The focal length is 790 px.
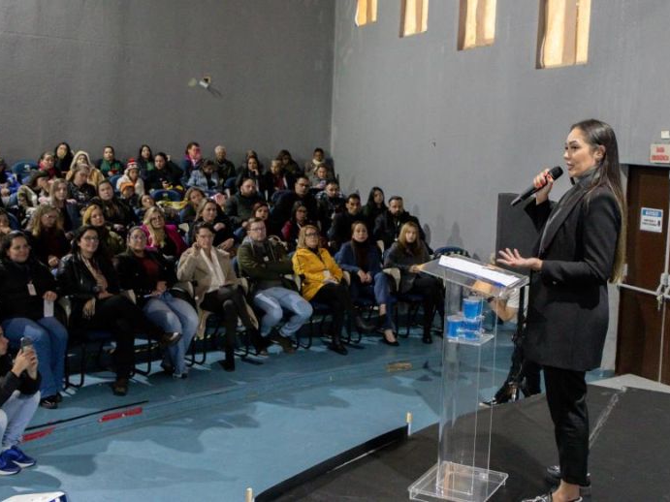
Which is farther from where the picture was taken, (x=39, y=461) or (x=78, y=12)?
(x=78, y=12)

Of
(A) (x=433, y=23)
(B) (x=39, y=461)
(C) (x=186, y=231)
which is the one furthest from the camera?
(A) (x=433, y=23)

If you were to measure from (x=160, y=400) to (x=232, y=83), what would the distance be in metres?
6.76

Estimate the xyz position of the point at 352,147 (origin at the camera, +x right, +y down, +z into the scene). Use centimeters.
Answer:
(24, -141, 1082)

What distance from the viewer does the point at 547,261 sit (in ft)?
8.19

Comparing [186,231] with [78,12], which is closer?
[186,231]

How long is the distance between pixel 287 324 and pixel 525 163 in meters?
2.91

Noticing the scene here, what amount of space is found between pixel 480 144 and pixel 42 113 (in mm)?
5376

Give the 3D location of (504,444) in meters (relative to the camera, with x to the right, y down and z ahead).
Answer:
(0.72, 0.82, 3.36)

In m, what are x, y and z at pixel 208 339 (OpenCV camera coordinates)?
(-1.01, 0.71, 6.30)

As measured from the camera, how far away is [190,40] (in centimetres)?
1057

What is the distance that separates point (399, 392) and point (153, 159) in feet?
18.3

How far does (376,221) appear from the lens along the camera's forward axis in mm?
8221

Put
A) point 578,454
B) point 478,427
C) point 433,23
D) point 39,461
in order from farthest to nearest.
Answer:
1. point 433,23
2. point 39,461
3. point 478,427
4. point 578,454

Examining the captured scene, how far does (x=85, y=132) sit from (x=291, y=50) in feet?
10.4

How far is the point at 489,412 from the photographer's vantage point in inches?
148

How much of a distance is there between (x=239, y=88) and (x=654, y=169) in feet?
20.8

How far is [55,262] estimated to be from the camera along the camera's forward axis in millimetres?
5716

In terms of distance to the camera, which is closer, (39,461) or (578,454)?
(578,454)

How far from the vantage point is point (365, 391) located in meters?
5.81

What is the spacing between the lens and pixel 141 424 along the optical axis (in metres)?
4.90

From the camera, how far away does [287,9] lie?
36.7ft

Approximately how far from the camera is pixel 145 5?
33.6ft
